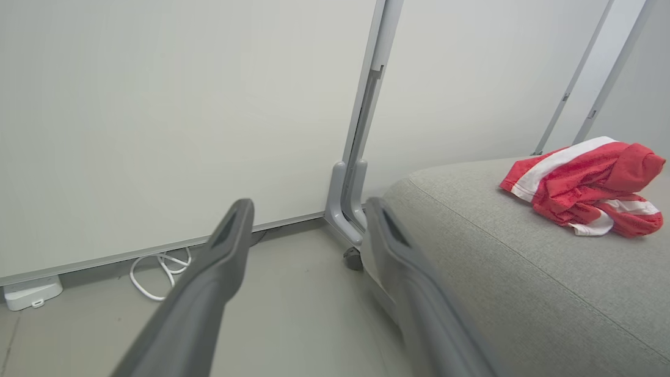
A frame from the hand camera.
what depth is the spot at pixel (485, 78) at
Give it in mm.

979

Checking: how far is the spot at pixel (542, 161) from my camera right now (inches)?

19.1

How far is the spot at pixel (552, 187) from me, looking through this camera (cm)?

44.7

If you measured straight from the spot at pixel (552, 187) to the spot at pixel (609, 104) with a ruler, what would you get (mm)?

1175

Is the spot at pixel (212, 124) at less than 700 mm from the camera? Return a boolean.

true

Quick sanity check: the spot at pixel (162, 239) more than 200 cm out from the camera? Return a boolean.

false

